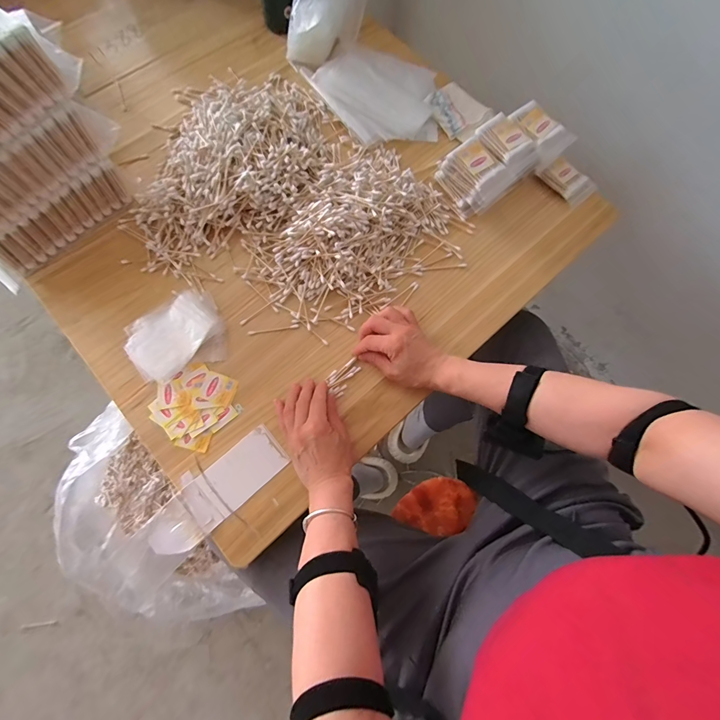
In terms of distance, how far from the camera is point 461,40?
61.9cm

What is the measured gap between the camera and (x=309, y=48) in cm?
57.5

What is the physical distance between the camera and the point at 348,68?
1.856 ft

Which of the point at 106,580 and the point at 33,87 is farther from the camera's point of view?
the point at 106,580

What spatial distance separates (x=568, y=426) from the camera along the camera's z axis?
345 millimetres

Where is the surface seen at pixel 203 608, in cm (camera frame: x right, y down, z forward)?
(-30.4, 48.1, 68.3)

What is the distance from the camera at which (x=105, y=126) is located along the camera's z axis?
448mm

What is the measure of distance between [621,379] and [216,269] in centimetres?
87.7

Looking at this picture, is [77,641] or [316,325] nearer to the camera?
[316,325]

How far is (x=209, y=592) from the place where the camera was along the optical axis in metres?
0.69

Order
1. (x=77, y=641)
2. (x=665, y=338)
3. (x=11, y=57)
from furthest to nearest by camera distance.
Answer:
(x=77, y=641)
(x=665, y=338)
(x=11, y=57)

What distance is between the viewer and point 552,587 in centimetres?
24.5

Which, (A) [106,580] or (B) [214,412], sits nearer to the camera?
(B) [214,412]

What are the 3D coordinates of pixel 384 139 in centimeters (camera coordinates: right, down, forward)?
(3.7, -34.4, 55.0)

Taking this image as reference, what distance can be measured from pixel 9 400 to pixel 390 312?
3.492 feet

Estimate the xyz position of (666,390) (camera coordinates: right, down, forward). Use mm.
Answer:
(631, 62, 728)

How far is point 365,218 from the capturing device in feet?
1.62

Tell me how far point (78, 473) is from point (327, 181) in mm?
662

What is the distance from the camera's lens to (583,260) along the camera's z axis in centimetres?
66.4

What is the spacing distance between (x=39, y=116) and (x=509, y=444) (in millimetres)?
656

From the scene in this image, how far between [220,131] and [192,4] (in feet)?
1.20

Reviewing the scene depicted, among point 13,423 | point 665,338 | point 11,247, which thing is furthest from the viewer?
point 13,423

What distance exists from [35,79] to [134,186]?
14.5 centimetres
